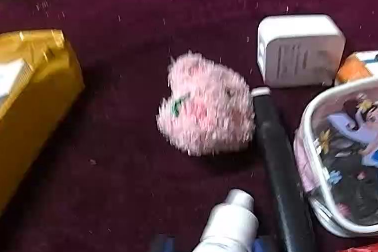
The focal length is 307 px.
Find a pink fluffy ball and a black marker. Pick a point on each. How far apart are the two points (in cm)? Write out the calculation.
Pink fluffy ball: at (205, 116), depth ~ 14.1 cm
Black marker: at (283, 185), depth ~ 13.2 cm
Offset in the image plane ~ 4.6 cm
Depth offset = 14.1 - 13.2 = 0.9 cm
Total distance = sqrt(offset in the image plane**2 + depth offset**2) = sqrt(4.6**2 + 0.9**2) = 4.7 cm
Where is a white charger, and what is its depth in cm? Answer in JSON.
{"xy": [301, 48], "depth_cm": 16.3}
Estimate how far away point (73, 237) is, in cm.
14.6
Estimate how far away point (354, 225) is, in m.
0.107
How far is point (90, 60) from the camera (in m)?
0.238
